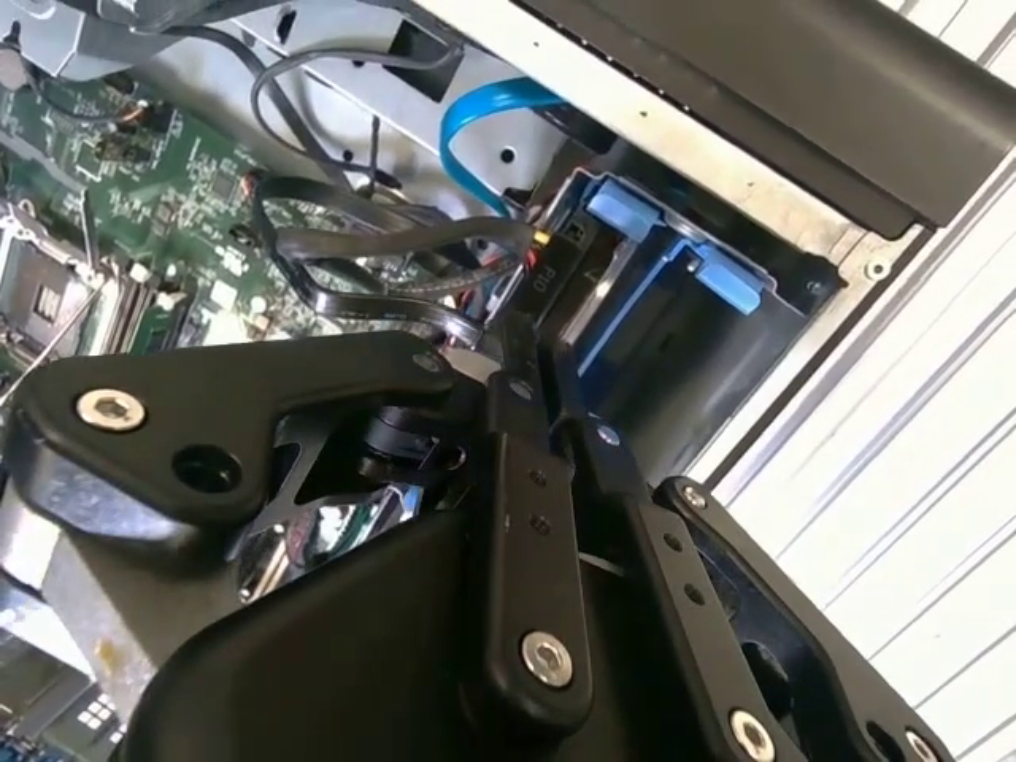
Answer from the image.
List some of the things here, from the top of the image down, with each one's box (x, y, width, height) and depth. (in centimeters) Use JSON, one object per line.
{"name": "black power cable", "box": [0, 22, 130, 103], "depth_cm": 32.7}
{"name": "black power cable", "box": [251, 44, 211, 112], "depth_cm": 22.5}
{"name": "green motherboard", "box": [0, 83, 351, 269], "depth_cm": 33.3}

